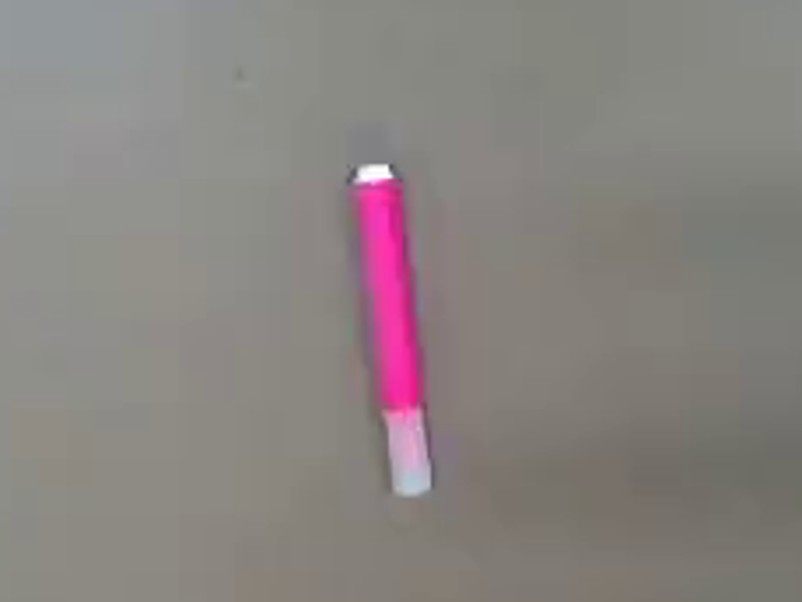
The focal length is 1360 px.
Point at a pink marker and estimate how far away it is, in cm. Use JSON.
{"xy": [390, 285], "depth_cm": 53.4}
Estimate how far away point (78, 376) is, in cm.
55.4
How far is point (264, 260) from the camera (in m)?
0.541
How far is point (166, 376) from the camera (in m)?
0.554
